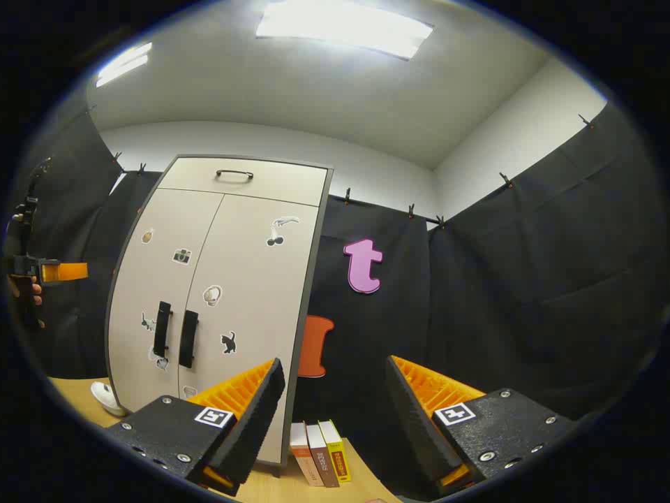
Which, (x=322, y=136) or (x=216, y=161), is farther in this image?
(x=322, y=136)

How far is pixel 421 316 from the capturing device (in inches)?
40.66

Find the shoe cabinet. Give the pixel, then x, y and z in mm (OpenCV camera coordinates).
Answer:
(213, 293), at (-274, 106, 440)

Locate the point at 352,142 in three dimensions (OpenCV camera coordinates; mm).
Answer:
(206, -1480, 2371)

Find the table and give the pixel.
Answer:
[79,397]

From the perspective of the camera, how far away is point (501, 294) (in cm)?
69.3

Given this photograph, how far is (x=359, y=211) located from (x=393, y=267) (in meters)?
0.406

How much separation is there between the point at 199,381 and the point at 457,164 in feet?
8.919

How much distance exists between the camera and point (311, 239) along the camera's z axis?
1.757 feet

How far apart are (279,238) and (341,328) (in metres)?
0.629

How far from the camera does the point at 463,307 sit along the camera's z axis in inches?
34.29

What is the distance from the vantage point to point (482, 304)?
2.529ft

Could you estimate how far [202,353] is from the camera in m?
0.379

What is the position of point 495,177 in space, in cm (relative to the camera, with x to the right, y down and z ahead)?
(136.0, -72.0, 144.1)

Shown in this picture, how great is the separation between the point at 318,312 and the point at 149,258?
73.0 cm

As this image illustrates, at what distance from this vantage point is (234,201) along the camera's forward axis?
555mm

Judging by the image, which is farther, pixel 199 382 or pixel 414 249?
pixel 414 249

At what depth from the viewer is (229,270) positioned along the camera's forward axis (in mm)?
470

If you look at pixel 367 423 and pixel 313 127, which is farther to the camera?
pixel 313 127
